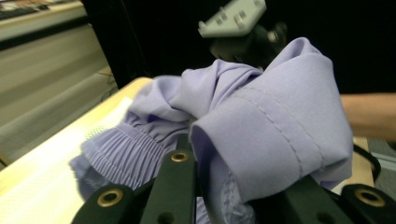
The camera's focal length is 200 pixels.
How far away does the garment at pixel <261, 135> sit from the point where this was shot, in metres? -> 0.065m
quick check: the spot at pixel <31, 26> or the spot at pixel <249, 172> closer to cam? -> the spot at pixel <249, 172>
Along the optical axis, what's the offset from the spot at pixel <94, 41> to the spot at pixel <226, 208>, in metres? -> -1.491m
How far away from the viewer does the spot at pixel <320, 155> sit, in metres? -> 0.065m
